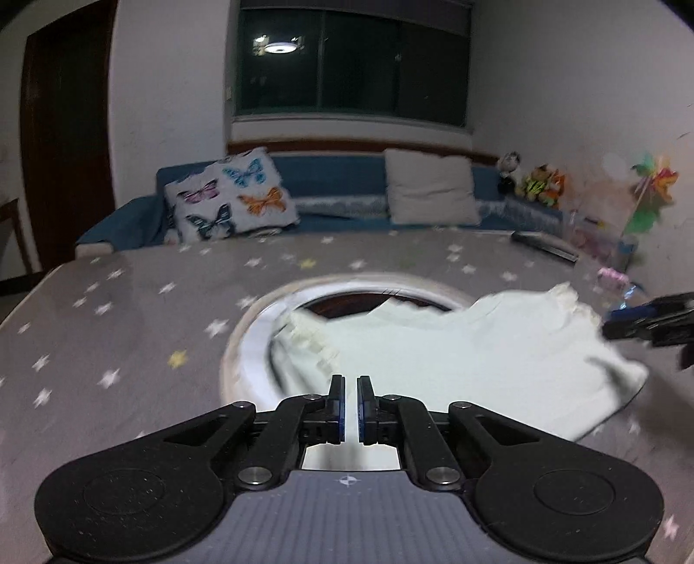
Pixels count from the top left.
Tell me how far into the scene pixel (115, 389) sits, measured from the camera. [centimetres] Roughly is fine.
23 cm.
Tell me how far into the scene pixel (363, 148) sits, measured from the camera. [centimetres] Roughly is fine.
214 cm.
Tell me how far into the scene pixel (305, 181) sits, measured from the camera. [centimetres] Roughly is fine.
179 cm.
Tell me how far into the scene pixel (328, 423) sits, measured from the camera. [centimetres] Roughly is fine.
10 cm.
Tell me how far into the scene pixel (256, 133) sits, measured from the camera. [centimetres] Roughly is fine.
219 cm.
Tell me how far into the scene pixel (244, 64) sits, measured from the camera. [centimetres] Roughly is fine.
200 cm.
